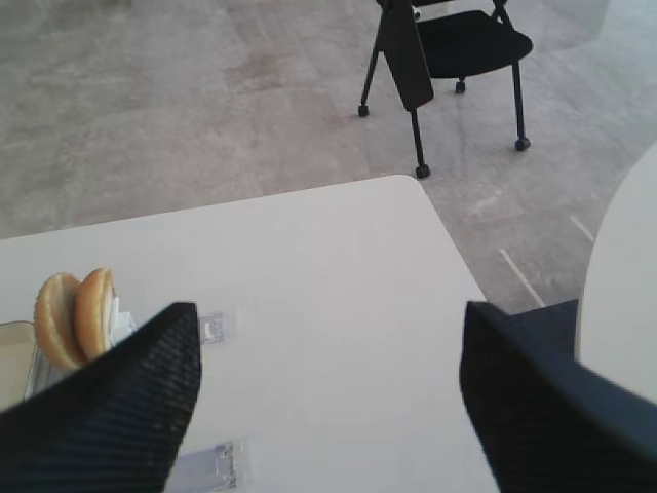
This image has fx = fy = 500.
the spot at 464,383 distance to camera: 0.12 metres
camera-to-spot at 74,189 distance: 1.96 metres
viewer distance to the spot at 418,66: 1.60 metres
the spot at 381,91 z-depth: 2.41 metres
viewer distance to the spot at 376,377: 0.49 metres
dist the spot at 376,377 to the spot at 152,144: 1.93 metres
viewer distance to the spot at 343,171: 1.99 metres
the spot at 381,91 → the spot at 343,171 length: 0.63 metres
